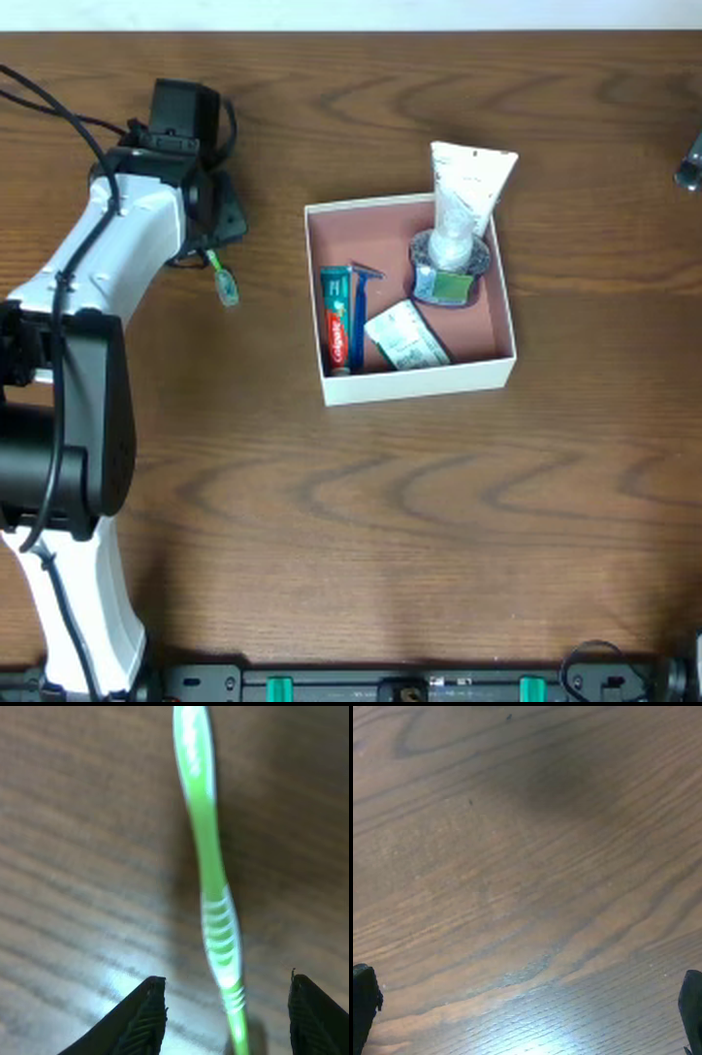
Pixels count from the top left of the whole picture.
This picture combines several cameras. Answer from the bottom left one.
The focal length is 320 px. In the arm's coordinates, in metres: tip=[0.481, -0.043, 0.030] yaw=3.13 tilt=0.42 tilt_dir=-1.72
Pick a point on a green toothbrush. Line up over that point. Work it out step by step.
Green toothbrush: pixel (210, 890)
Spot straight below the gripper: (213, 960)
Gap right in the image ~ -0.001 m
Gap up in the image ~ 0.029 m
Image right, in the arm's axes = (cos(yaw), sin(yaw)) = (cos(3.13), sin(3.13)) = (-1.000, 0.012)
Image up, in the arm's axes = (-sin(yaw), cos(yaw)) = (-0.012, -1.000)
Move = gap right * image right + gap up * image up = -0.001 * (-1.000, 0.012) + 0.029 * (-0.012, -1.000) = (0.001, -0.029) m
Target = tip + move = (0.481, -0.043) + (0.001, -0.029) = (0.482, -0.072) m
Distance to move = sqrt(0.001**2 + (-0.029)**2) = 0.029 m
Lined up already (within 0.02 m)? 0.029 >= 0.02, so no
